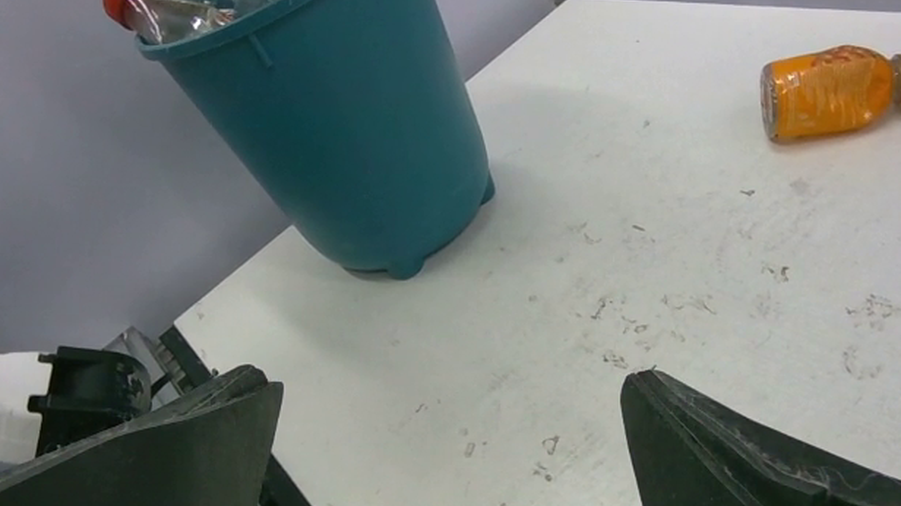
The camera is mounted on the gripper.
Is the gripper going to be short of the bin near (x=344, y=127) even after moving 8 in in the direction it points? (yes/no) Yes.
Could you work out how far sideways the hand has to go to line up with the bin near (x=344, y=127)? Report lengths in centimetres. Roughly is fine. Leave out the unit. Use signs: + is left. 9
